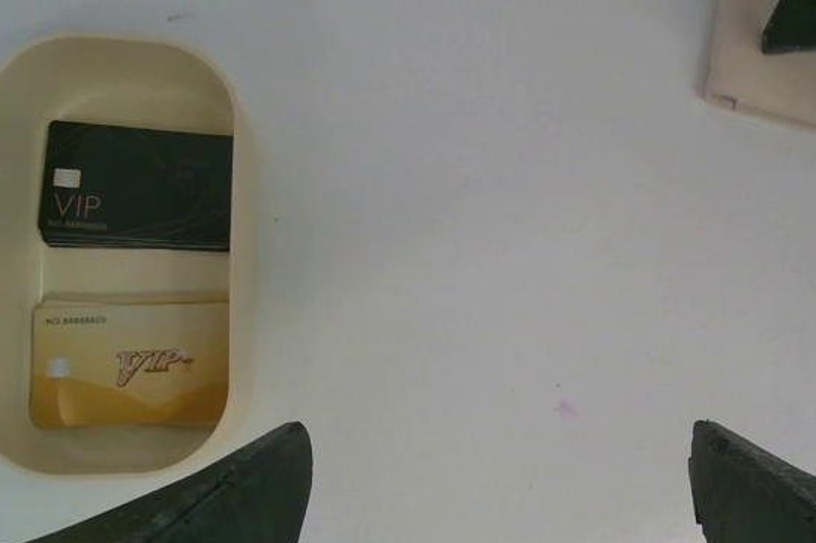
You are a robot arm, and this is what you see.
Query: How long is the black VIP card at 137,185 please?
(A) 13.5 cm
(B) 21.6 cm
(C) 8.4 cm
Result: C
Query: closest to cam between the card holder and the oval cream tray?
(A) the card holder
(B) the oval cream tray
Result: B
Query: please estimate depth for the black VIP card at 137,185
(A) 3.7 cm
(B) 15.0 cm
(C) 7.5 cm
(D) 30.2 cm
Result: D
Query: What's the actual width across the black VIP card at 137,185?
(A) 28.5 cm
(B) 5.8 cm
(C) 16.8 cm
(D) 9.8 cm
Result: B
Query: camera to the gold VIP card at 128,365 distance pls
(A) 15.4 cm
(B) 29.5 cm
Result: B
